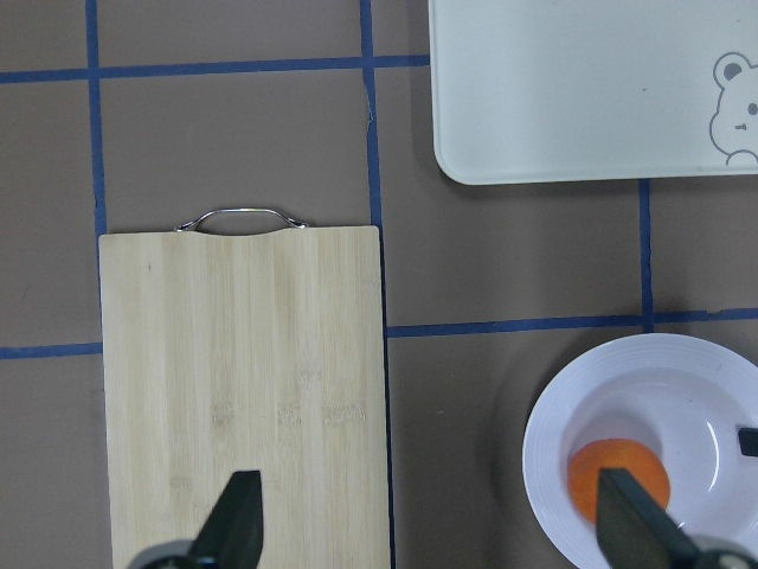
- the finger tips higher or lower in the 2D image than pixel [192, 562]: higher
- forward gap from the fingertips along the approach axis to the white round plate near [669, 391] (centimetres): 31.1
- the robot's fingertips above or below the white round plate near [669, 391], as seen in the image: below
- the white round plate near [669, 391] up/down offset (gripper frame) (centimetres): 6.9 down
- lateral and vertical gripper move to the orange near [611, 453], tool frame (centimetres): 18.1 to the right, 11.9 down
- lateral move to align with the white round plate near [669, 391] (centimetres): 23.4 to the right
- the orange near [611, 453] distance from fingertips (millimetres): 368
